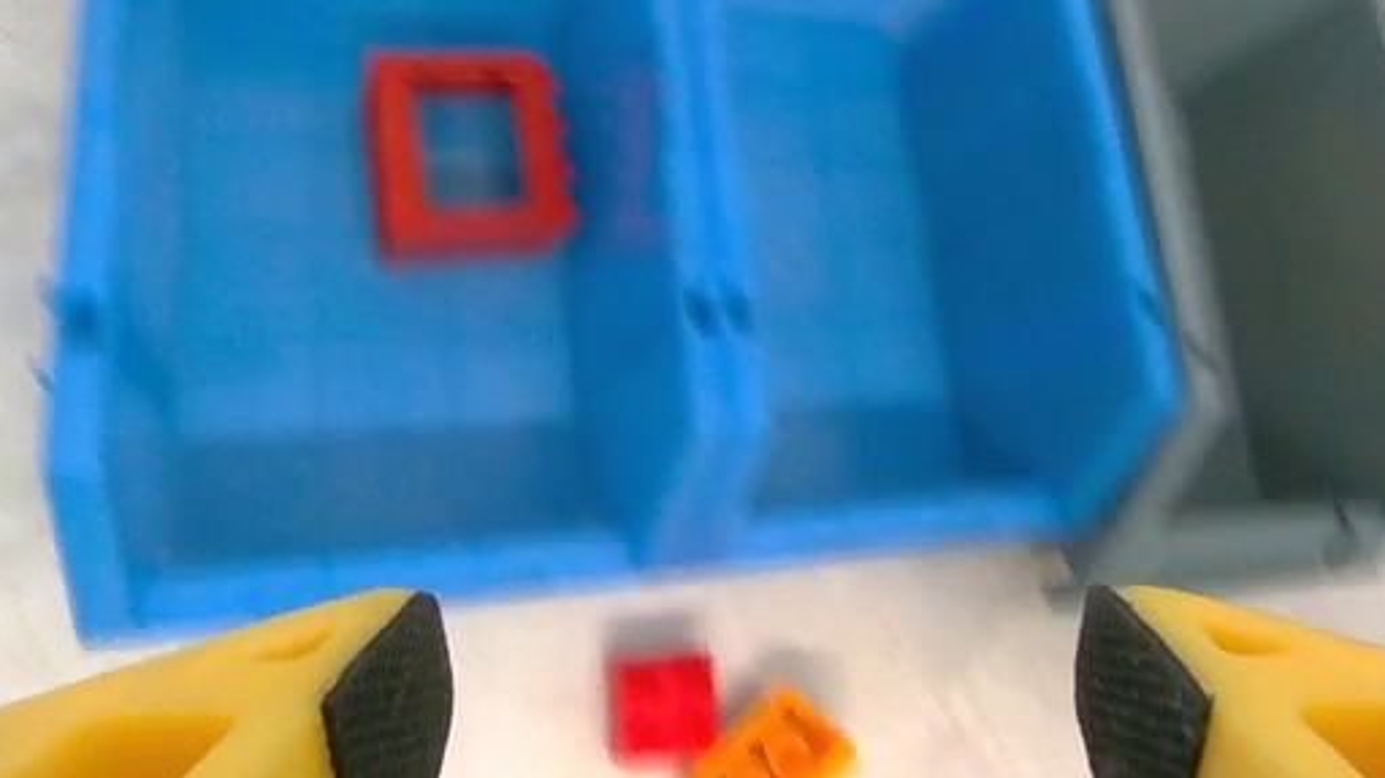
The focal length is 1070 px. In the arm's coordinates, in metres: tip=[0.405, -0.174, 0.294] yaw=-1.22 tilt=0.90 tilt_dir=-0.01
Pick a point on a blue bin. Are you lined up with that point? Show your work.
Blue bin: pixel (174, 267)
Going straight down, the gripper lands at: (398, 653)
Error right in the image ≈ -0.079 m
Error up in the image ≈ 0.109 m
Image right, in the arm's axes = (cos(yaw), sin(yaw)) = (cos(-1.22), sin(-1.22)) = (0.344, -0.939)
Image up, in the arm's axes = (-sin(yaw), cos(yaw)) = (0.939, 0.344)
Move = error right · image right + error up · image up = -0.079 · (0.344, -0.939) + 0.109 · (0.939, 0.344) = (0.075, 0.112) m
Target = tip + move = (0.405, -0.174) + (0.075, 0.112) = (0.480, -0.062) m
Length of the move = √(0.075² + 0.112²) = 0.135 m
Lined up (within 0.02 m)? 0.135 ≥ 0.02, so no
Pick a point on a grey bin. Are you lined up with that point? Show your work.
Grey bin: pixel (1313, 239)
Going straight down, the gripper lands at: (398, 653)
Error right in the image ≈ 0.354 m
Error up in the image ≈ 0.163 m
Image right, in the arm's axes = (cos(yaw), sin(yaw)) = (cos(-1.22), sin(-1.22)) = (0.344, -0.939)
Image up, in the arm's axes = (-sin(yaw), cos(yaw)) = (0.939, 0.344)
Move = error right · image right + error up · image up = 0.354 · (0.344, -0.939) + 0.163 · (0.939, 0.344) = (0.275, -0.276) m
Target = tip + move = (0.405, -0.174) + (0.275, -0.276) = (0.680, -0.450) m
Length of the move = √(0.275² + (-0.276)²) = 0.390 m
Lined up (within 0.02 m)? 0.390 ≥ 0.02, so no
